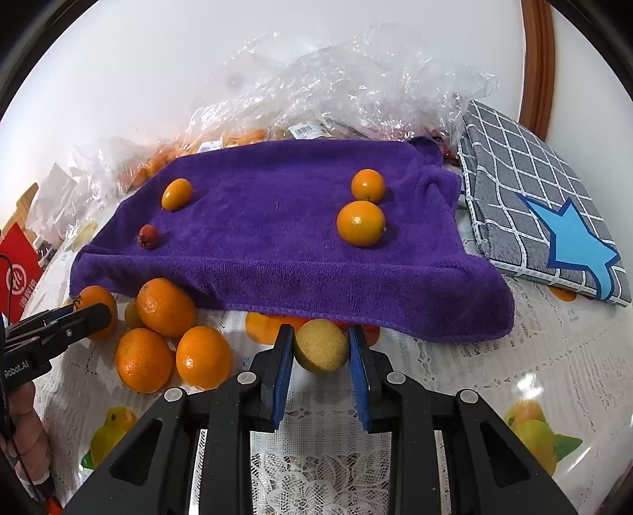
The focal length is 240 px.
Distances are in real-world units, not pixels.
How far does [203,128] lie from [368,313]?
40.4cm

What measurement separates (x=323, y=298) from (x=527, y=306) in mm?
152

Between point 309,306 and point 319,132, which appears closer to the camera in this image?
point 309,306

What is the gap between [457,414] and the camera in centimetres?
6.1

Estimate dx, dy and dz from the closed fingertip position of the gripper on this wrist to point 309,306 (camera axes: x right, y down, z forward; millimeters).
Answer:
(-7, -15, 10)

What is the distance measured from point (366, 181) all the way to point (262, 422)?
0.194 metres

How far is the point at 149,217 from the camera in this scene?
0.238m

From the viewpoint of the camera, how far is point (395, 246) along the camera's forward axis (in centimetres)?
17.7

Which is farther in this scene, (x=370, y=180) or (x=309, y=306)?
(x=370, y=180)

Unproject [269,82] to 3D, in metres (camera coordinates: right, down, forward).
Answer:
(-0.085, -0.307, 0.311)

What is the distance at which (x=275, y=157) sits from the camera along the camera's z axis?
0.277 metres

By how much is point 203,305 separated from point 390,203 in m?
0.178

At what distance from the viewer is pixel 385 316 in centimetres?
13.2

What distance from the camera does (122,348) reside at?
10.4 cm

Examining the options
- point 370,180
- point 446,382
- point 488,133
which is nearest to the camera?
point 446,382

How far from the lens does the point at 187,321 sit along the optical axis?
0.132 m

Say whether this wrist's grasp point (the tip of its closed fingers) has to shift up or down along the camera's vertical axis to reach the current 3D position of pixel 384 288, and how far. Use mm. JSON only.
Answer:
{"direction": "up", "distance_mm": 27}

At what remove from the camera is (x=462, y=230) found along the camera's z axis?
7.65 inches

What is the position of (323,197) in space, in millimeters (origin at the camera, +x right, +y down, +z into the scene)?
(2, -69, 230)

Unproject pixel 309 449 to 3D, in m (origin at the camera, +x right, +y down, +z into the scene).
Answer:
(-0.005, 0.087, 0.095)

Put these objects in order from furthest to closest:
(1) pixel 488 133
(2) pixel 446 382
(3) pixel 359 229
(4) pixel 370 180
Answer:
(1) pixel 488 133, (4) pixel 370 180, (3) pixel 359 229, (2) pixel 446 382

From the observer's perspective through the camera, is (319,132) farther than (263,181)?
Yes

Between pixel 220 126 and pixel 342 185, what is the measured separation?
26.1 cm

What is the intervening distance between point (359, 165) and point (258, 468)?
0.943ft

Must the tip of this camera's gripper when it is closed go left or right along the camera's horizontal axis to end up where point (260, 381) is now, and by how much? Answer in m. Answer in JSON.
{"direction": "left", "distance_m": 0.022}

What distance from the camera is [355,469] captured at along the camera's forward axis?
0.086 m

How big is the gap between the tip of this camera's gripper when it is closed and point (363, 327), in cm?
2.7
